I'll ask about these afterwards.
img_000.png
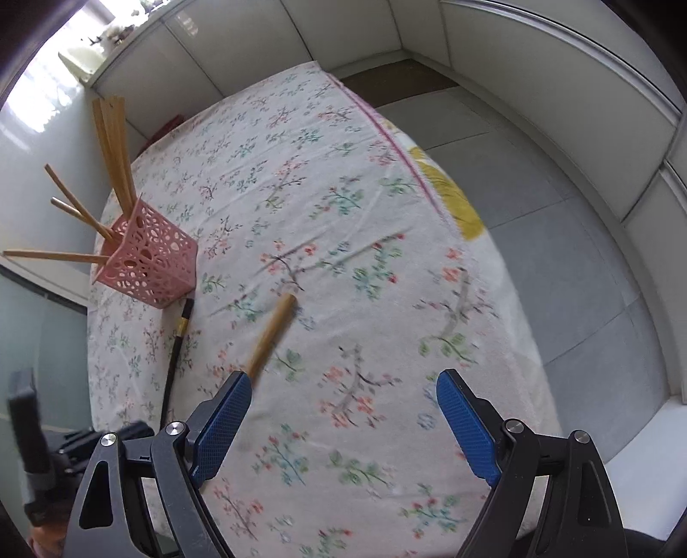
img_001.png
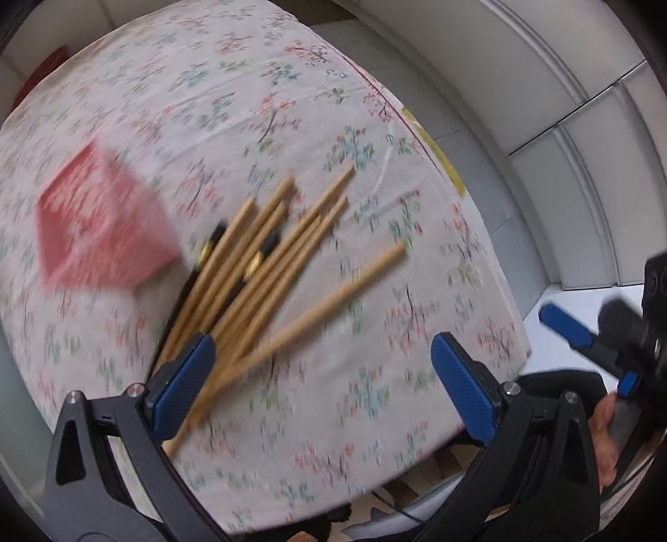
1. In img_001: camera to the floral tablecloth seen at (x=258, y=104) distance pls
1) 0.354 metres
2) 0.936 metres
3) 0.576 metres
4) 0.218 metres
4) 0.218 metres
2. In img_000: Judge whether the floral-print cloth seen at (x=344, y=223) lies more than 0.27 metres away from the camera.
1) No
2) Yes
1) No
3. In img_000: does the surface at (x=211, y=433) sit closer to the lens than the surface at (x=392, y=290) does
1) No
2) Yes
2) Yes
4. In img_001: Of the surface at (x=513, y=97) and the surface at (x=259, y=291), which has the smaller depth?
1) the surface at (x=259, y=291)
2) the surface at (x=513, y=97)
1) the surface at (x=259, y=291)
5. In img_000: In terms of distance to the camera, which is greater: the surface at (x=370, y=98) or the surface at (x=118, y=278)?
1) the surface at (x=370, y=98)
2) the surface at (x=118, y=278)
1) the surface at (x=370, y=98)
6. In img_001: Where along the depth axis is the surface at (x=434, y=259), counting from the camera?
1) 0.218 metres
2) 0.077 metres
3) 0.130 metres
1) 0.218 metres
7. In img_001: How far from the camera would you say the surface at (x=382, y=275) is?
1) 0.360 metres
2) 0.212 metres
2) 0.212 metres
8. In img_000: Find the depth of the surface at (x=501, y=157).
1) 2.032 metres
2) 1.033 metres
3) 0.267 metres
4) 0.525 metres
4) 0.525 metres
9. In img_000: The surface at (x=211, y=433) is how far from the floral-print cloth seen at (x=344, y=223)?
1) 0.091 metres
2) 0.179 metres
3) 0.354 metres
2) 0.179 metres
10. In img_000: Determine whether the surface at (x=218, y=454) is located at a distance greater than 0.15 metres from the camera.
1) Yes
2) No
2) No
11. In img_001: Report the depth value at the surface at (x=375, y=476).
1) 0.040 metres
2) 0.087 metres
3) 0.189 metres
3) 0.189 metres
